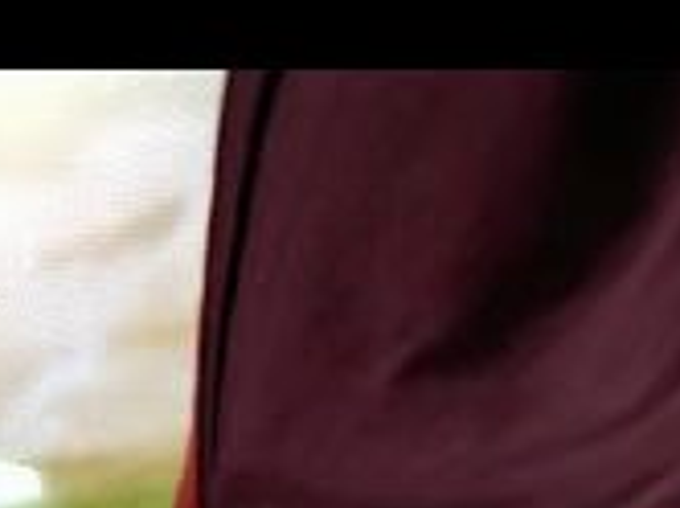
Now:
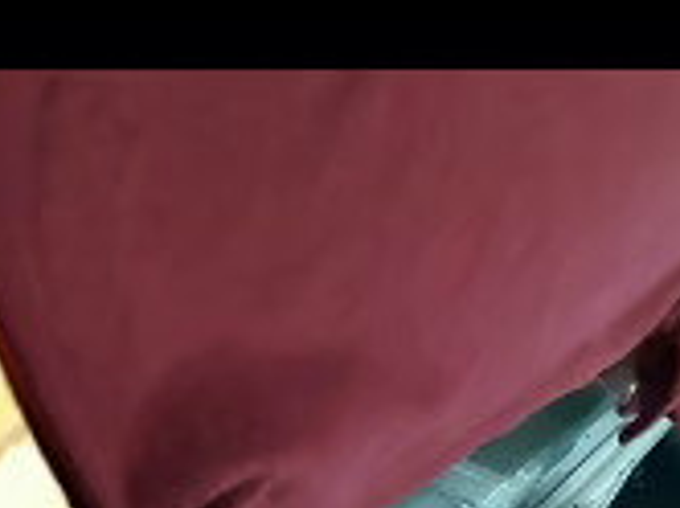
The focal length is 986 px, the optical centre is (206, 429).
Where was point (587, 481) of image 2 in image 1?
out of view
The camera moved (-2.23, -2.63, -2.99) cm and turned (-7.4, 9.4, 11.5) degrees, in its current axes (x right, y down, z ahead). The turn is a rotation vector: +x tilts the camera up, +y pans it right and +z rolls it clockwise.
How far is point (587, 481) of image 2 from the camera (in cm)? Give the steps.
In image 1: out of view, so can't triangulate
Estimated depth ≈ 61.5 cm
